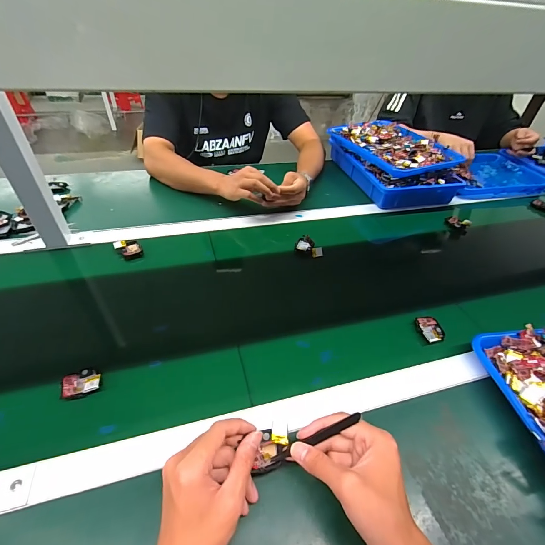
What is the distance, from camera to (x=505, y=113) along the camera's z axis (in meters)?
1.165

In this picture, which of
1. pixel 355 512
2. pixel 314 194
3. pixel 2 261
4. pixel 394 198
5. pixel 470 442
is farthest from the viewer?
pixel 314 194

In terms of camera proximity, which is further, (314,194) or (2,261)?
(314,194)

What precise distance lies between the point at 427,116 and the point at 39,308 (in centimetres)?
131.1

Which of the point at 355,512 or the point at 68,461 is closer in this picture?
the point at 355,512

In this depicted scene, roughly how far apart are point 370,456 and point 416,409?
142 millimetres

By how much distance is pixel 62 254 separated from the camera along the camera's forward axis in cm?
60.0

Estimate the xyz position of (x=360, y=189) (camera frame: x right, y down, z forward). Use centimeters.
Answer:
(24.9, -23.4, 85.0)

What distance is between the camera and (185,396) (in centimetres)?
41.7

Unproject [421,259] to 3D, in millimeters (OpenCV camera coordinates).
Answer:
(772, -66, 1556)

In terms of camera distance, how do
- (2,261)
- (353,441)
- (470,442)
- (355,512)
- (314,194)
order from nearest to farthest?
(355,512) < (353,441) < (470,442) < (2,261) < (314,194)

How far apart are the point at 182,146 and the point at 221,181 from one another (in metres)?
0.300

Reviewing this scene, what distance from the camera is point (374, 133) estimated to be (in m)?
0.900

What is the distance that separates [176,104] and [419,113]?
0.845 meters

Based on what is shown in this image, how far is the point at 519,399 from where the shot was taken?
39.7cm

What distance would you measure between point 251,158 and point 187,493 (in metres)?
0.980

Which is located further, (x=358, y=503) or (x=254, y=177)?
(x=254, y=177)

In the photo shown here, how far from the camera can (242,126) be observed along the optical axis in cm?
94.8

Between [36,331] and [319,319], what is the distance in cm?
112.8

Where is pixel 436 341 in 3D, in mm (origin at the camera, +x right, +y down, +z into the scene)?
(258, 108, 474)

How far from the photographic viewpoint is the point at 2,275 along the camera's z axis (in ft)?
1.821

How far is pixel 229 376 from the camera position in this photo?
42.8 centimetres

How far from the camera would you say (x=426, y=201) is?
0.787m
